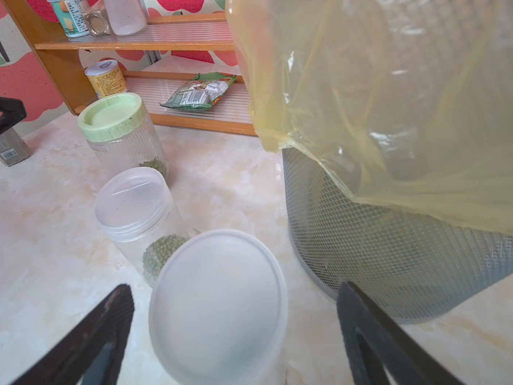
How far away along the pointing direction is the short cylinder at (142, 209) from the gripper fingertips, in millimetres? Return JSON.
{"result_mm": 93}

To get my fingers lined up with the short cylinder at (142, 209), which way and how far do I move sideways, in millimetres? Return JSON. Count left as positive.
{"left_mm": 72}

